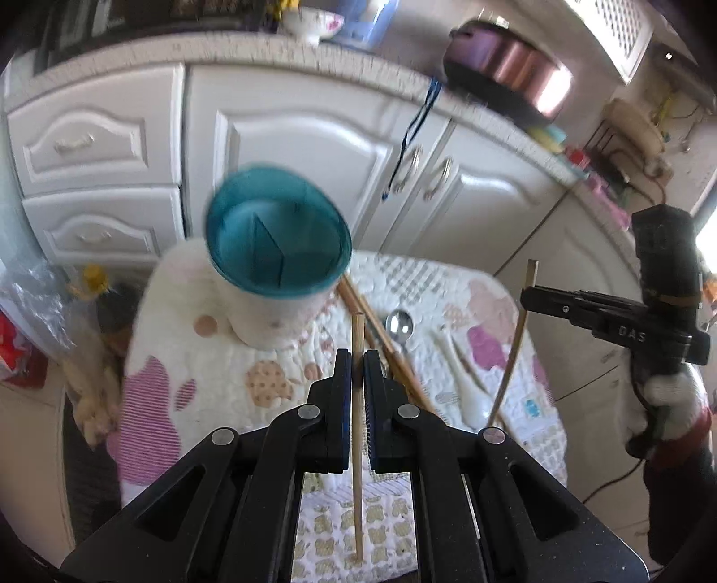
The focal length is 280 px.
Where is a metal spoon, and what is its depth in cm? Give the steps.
Pixel: (398, 324)
Opposite edges: (390, 338), (413, 320)
Size in the image = √((413 − 390)² + (338 − 320)²) = 29 px
Physical size ≈ 3.7 cm
Depth = focal length × physical size ÷ size in the image = 280 × 3.7 ÷ 29 = 35.7 cm
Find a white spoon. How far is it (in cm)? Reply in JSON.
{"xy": [471, 395], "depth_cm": 32.1}
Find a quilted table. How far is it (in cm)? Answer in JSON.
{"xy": [215, 395], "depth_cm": 22.8}
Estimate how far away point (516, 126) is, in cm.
50.9
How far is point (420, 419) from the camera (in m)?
0.08
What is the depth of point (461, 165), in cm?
48.9
